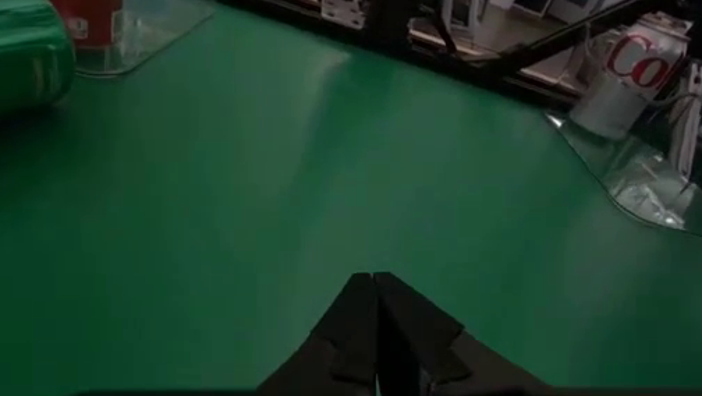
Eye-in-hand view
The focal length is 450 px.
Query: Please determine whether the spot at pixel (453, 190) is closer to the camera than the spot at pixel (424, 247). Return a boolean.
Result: False
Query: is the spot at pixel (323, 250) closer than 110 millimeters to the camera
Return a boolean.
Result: False
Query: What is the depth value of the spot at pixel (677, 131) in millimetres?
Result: 566 millimeters.
